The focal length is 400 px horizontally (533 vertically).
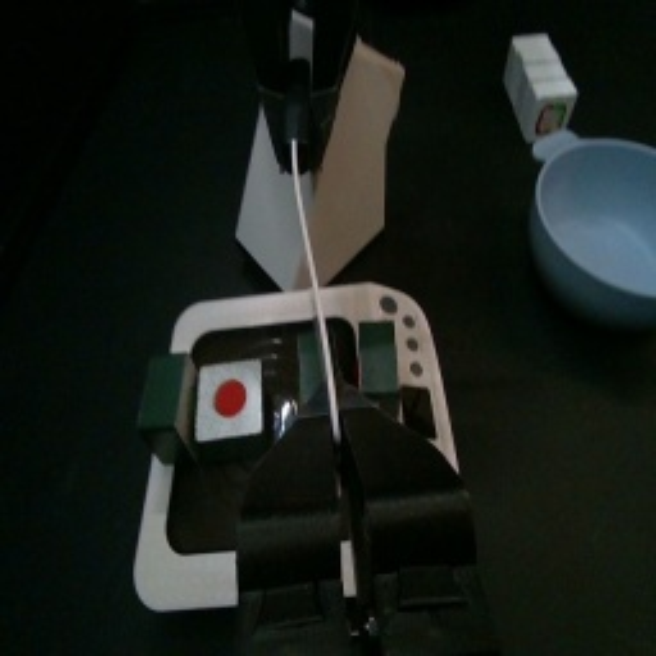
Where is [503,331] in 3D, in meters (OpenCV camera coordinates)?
(0.143, 0.000, 0.328)

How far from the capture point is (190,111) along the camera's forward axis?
0.570 m

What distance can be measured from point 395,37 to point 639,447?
0.546m

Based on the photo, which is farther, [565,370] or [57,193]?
[57,193]

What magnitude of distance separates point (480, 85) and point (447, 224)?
0.741 feet

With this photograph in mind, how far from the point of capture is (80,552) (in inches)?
10.68

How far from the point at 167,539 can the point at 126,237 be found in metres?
0.293

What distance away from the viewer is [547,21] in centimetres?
60.7

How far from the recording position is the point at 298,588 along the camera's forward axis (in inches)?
2.78

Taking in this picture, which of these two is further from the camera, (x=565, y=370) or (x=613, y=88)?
(x=613, y=88)

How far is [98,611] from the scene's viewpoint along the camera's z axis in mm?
251

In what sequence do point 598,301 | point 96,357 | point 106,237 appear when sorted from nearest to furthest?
point 598,301
point 96,357
point 106,237

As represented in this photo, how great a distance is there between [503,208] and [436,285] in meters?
0.109

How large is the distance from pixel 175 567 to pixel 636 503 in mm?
286

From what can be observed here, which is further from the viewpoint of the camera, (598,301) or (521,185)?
(521,185)

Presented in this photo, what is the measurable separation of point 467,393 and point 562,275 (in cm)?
9.8

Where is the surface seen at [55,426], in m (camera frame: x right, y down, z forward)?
(-0.223, 0.058, 0.324)

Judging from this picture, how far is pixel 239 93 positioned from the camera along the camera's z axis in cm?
58.2

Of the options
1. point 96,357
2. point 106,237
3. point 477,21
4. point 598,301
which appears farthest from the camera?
point 477,21

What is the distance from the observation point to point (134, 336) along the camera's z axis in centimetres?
36.5

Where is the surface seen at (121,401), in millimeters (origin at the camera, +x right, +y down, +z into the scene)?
(-172, 43, 331)

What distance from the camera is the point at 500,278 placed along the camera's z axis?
0.357m

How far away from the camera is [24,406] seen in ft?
1.107
